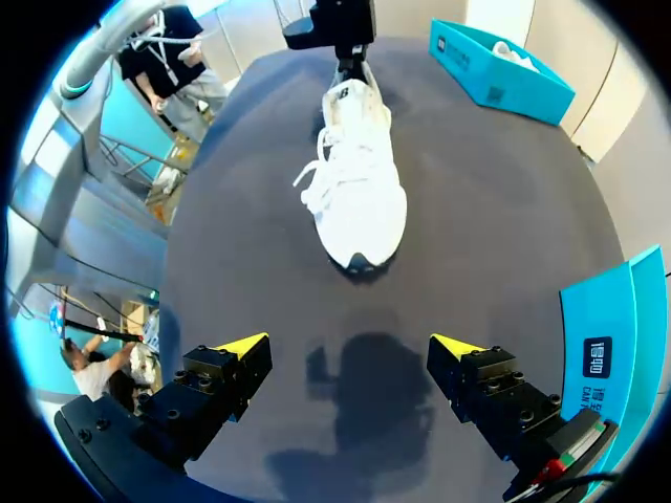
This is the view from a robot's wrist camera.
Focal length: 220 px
Does the point at (347, 427) appear deeper in the image than the point at (527, 271)? Answer in JSON.
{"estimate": false}
i need the depth for the point at (320, 353)
In millimeters, please. No need to be exact. Answer in JSON.
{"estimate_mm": 232}
Can you see whether the point at (347, 215) or the point at (235, 263) is farther from the camera? Answer in JSON.
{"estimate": "point at (235, 263)"}
How far does the camera sit from the point at (348, 77) (millimeters)? No need to be exact. Answer in JSON.
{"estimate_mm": 219}
